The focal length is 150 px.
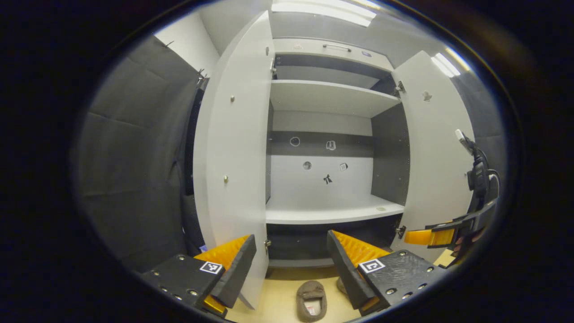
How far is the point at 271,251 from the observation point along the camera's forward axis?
45.0 centimetres

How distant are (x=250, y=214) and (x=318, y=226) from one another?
0.502 metres

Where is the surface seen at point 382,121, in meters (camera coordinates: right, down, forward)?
(0.432, -0.210, 0.522)

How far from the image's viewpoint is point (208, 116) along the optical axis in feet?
0.329

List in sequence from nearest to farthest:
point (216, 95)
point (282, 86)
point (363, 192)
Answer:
point (216, 95) → point (282, 86) → point (363, 192)

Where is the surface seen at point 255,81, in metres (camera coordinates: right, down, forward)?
(-0.056, -0.163, 0.214)

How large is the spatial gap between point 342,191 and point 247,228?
0.527 m

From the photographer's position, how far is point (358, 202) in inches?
19.18

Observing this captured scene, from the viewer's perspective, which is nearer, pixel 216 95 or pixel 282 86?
pixel 216 95

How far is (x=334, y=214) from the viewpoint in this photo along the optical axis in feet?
1.243

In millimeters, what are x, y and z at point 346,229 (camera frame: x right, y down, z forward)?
(291, 373, 590)

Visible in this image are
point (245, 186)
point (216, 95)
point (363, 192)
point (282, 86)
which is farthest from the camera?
point (363, 192)

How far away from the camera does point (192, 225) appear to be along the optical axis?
2.562ft

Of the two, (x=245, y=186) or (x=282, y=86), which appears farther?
(x=282, y=86)

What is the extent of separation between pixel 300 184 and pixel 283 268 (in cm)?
40.1

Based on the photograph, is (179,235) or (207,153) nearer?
(207,153)

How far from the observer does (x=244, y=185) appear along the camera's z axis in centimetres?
19.9

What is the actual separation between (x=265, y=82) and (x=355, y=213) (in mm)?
475

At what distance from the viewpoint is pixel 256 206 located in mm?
266

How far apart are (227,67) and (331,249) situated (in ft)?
0.780

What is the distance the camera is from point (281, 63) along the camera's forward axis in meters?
0.438

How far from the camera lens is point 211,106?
100mm

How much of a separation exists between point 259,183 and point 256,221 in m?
0.091
